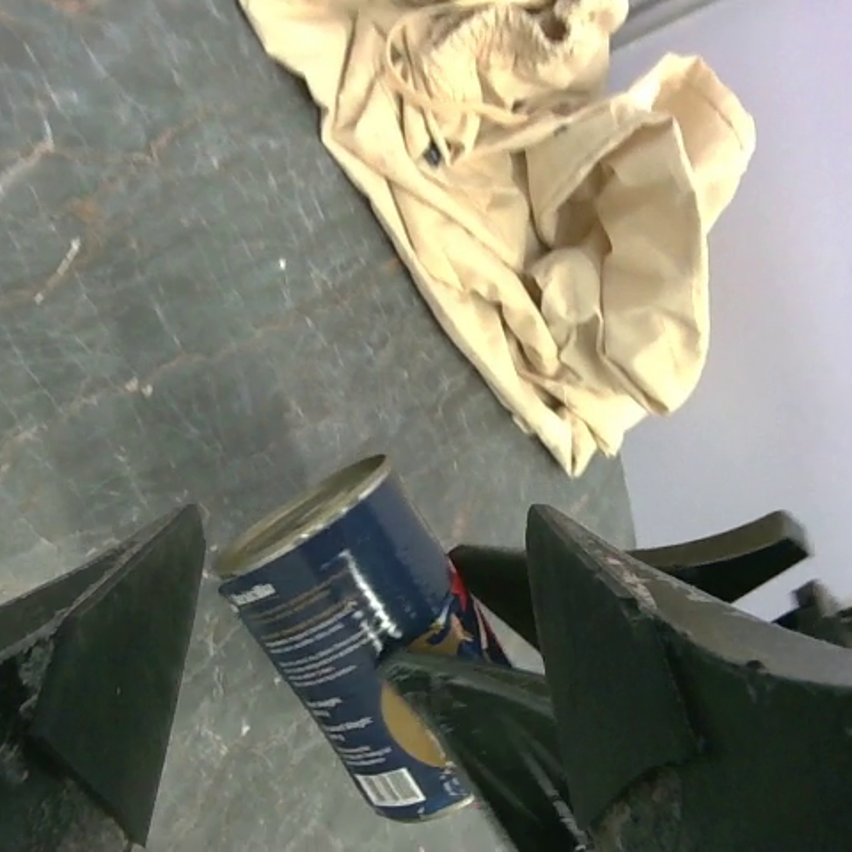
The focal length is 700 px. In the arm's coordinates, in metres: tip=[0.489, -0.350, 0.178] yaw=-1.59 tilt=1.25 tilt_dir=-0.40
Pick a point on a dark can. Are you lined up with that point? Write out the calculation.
Dark can: at (343, 581)
Spot straight below the gripper: (41, 537)
Offset right in the picture ≈ 0.046 m
Offset up in the picture ≈ -0.016 m
Picture right, in the arm's axes = (cos(yaw), sin(yaw)) = (cos(-1.59), sin(-1.59)) = (-0.019, -1.000)
Picture up, in the arm's axes = (-sin(yaw), cos(yaw)) = (1.000, -0.019)
Move = offset right × picture right + offset up × picture up = 0.046 × (-0.019, -1.000) + (-0.016) × (1.000, -0.019) = (-0.017, -0.046) m
Target = tip + move = (0.489, -0.350) + (-0.017, -0.046) = (0.472, -0.396) m
Length of the move = √((-0.017)² + (-0.046)²) = 0.049 m
Lined up (within 0.02 m)? 0.049 ≥ 0.02, so no
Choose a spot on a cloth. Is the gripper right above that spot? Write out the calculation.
Cloth: at (547, 205)
Spot straight below the gripper: (41, 537)
Offset right in the picture ≈ 0.291 m
Offset up in the picture ≈ 0.228 m
Picture right, in the arm's axes = (cos(yaw), sin(yaw)) = (cos(-1.59), sin(-1.59)) = (-0.019, -1.000)
Picture up, in the arm's axes = (-sin(yaw), cos(yaw)) = (1.000, -0.019)
Move = offset right × picture right + offset up × picture up = 0.291 × (-0.019, -1.000) + 0.228 × (1.000, -0.019) = (0.222, -0.295) m
Target = tip + move = (0.489, -0.350) + (0.222, -0.295) = (0.711, -0.645) m
Length of the move = √(0.222² + (-0.295)²) = 0.369 m
Lined up (within 0.02 m)? 0.369 ≥ 0.02, so no
